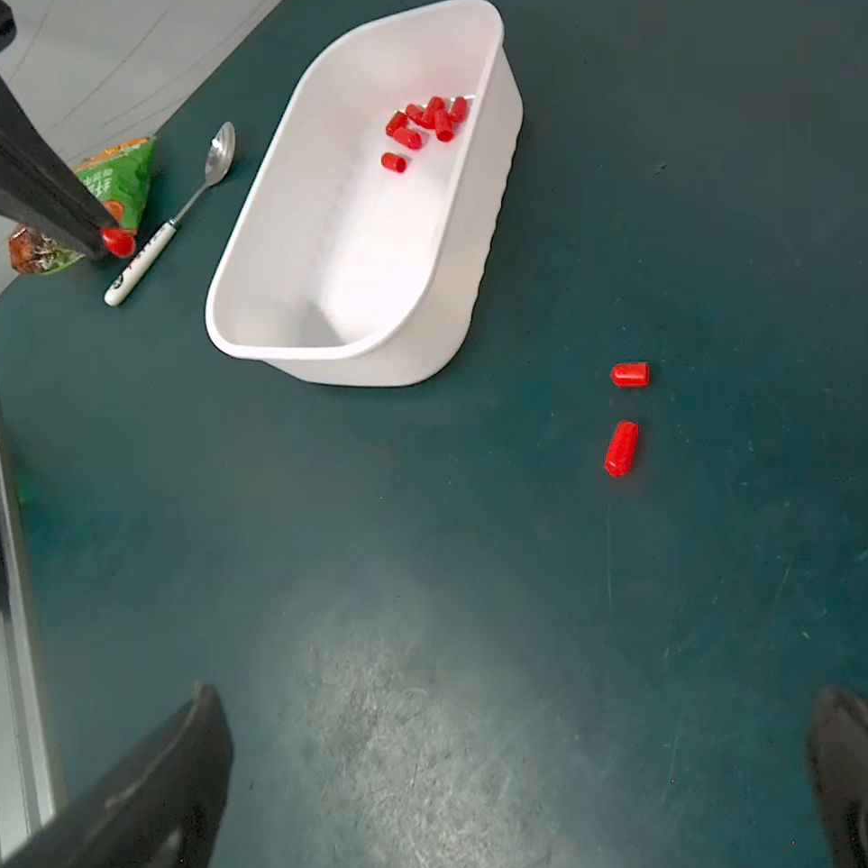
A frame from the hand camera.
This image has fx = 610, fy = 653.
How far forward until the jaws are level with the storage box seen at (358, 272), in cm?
about 36.4 centimetres
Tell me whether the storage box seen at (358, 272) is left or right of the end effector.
left
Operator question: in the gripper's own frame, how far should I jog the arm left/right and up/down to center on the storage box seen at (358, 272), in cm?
left 11.0 centimetres, then down 3.6 centimetres
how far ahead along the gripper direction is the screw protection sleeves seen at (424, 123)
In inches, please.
about 17.1 inches
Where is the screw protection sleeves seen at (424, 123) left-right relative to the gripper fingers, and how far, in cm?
left 6.6 centimetres
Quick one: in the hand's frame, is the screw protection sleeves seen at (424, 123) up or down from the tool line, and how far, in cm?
up 5.1 centimetres
